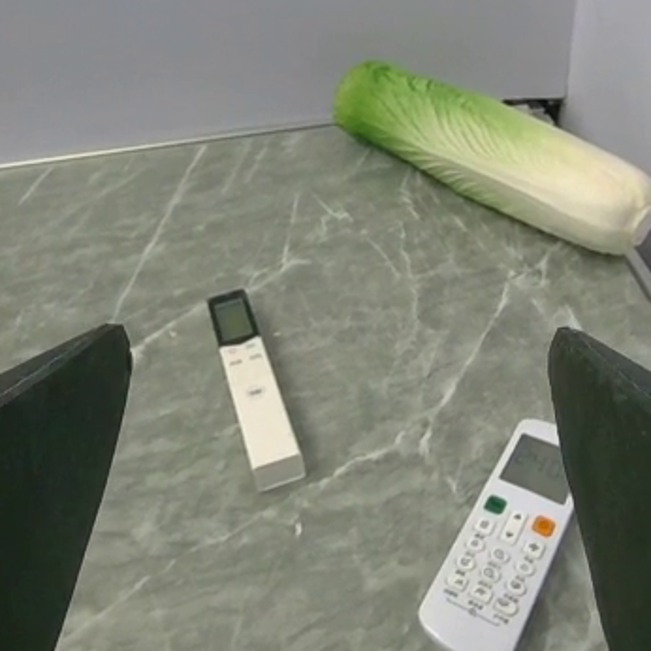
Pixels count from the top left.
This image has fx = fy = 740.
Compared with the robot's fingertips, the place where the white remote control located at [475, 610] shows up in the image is lower.
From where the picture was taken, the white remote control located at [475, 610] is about 13.7in away.
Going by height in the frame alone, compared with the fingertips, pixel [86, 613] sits lower.
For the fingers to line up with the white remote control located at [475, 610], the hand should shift 2.3in to the right.
